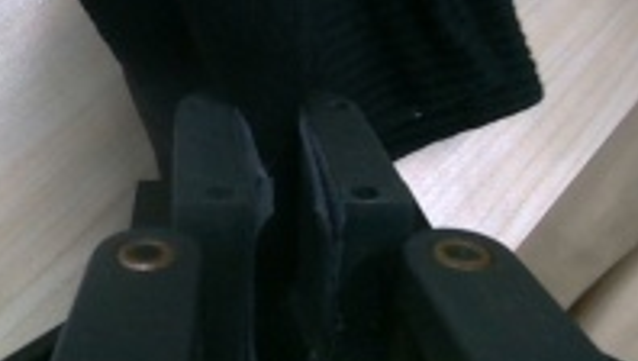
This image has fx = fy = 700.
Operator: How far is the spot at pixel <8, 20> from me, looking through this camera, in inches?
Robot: 5.4
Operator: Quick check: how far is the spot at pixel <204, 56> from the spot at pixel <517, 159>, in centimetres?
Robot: 13.6
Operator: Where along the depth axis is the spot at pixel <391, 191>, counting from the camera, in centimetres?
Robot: 8.2
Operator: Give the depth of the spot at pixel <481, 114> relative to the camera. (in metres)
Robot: 0.152
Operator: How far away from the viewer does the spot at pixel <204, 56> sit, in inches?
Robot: 3.8
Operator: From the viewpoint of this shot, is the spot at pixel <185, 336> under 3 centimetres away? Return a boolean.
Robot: false
